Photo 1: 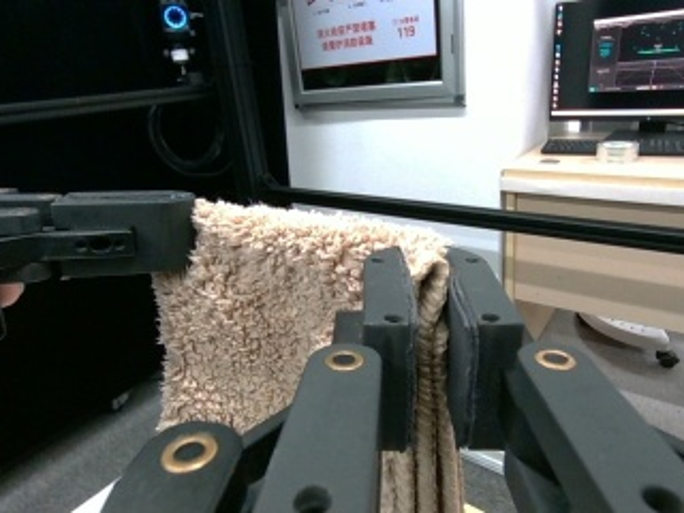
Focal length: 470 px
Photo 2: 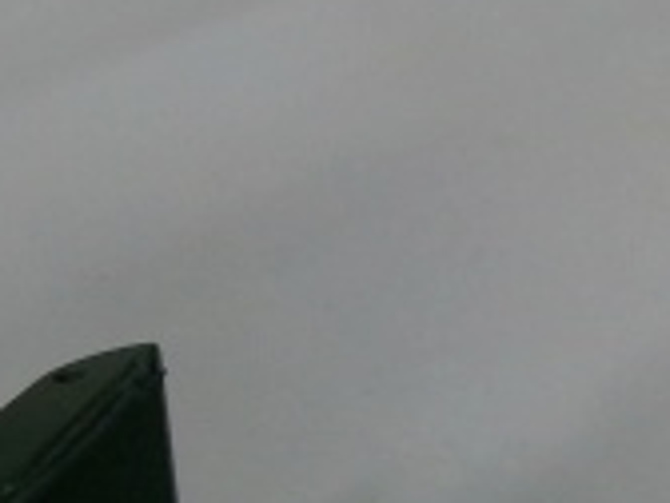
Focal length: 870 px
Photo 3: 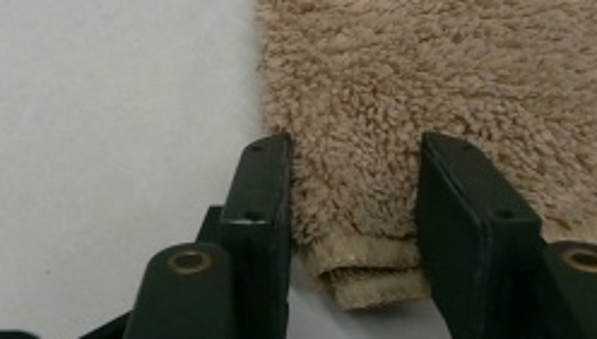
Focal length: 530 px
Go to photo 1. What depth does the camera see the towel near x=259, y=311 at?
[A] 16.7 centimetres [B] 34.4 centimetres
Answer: A
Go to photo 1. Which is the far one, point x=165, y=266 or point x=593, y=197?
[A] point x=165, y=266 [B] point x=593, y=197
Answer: B
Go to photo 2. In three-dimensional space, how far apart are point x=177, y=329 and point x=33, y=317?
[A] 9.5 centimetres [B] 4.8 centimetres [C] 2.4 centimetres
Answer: C
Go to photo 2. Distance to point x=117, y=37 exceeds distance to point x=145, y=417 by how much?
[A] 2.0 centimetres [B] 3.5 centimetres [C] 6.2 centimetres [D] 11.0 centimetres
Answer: D
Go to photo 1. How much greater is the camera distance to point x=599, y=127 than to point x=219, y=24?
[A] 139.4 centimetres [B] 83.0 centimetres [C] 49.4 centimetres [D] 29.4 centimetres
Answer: D
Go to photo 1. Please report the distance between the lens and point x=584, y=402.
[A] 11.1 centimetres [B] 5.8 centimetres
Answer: B
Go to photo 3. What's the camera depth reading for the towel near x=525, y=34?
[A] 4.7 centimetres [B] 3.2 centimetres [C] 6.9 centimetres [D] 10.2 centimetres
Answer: D
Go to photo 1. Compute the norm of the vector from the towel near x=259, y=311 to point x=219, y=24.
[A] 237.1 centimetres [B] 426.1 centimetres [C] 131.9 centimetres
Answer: C
